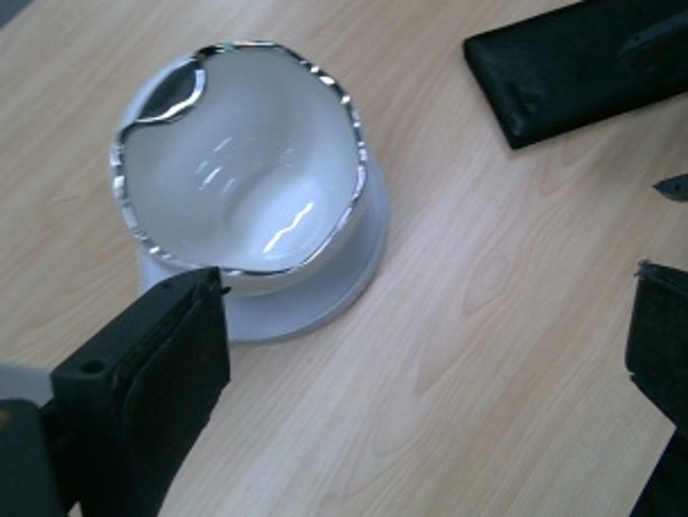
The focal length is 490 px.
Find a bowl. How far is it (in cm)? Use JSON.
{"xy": [237, 172], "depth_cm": 32.1}
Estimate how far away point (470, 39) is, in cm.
35.3
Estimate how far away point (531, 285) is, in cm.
30.7
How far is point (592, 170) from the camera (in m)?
0.33
